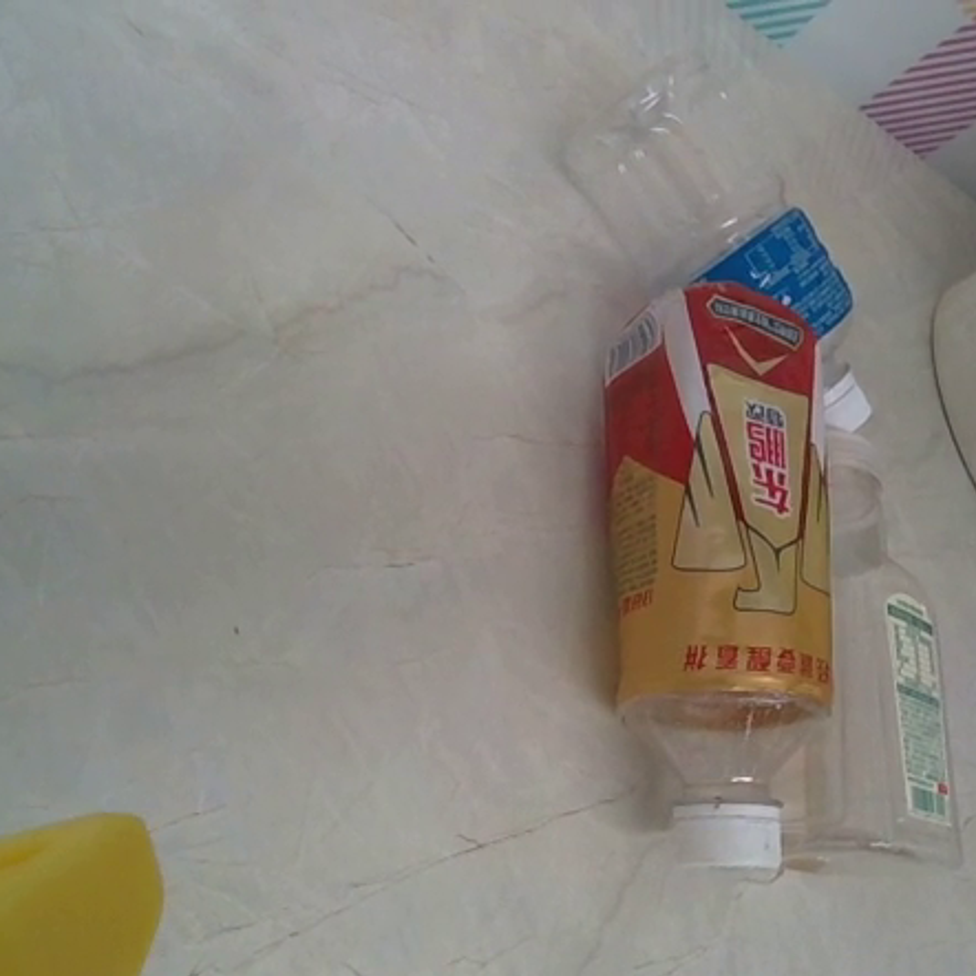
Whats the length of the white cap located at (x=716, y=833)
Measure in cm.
It's about 2.9 centimetres long.
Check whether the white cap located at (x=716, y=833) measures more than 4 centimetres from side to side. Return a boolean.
False
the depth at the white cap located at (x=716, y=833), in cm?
I'd say 23.7 centimetres.
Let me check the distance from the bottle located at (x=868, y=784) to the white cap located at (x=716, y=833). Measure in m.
About 0.057 metres, straight-line.
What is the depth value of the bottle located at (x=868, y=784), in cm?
26.3 centimetres.
